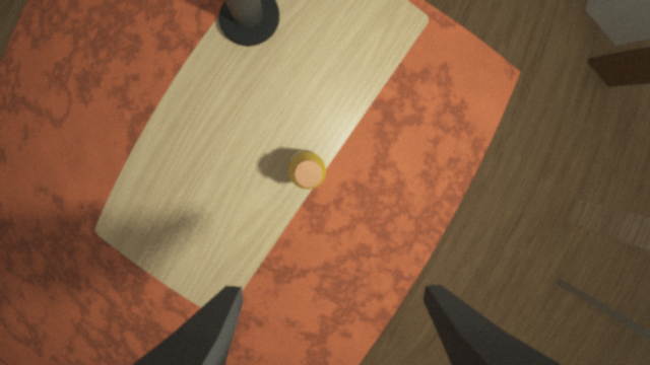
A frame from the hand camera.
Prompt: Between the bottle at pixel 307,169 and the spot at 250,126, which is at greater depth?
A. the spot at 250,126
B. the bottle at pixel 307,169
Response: A

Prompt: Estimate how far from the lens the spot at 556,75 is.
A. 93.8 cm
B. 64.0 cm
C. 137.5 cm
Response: C

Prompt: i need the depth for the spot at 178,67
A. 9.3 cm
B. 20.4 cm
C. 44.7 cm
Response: C

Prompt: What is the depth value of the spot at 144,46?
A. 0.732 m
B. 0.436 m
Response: B

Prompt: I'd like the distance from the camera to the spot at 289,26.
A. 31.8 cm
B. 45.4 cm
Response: B

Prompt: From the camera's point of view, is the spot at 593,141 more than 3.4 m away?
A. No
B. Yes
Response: A

